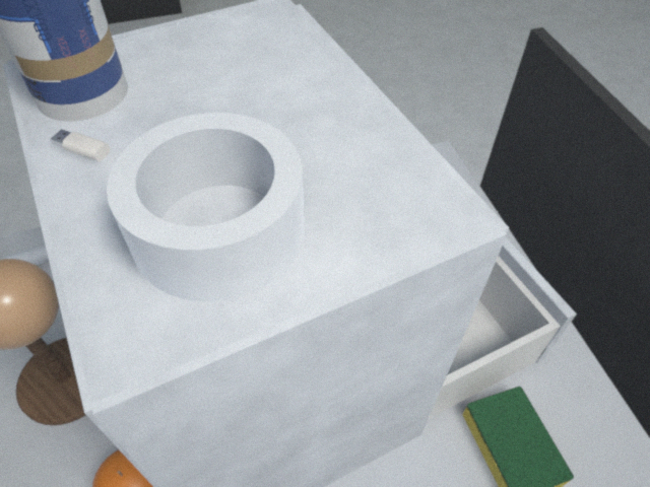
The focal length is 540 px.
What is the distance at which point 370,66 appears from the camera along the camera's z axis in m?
2.392

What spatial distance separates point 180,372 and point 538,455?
454 mm

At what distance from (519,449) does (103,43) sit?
0.551m

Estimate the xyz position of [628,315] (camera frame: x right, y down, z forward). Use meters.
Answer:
(0.425, 0.100, 0.755)

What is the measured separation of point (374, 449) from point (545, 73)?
0.598 metres

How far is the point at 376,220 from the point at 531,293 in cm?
35.9

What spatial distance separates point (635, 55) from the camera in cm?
245.5

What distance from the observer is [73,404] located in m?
0.625

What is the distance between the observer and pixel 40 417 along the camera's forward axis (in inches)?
24.21

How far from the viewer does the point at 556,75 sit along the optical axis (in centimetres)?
78.5

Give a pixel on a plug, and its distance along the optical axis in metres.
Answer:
(81, 144), 0.367 metres

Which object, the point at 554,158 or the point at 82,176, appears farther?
the point at 554,158

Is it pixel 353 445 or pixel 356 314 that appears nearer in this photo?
pixel 356 314

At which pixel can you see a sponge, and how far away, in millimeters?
(516, 441), 582 millimeters

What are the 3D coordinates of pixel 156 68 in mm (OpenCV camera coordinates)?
(-137, -143, 440)

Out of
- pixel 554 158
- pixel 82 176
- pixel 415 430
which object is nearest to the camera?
pixel 82 176

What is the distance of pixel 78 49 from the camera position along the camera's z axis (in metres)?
0.361

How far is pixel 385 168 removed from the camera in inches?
14.50

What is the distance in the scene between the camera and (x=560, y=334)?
2.020 feet
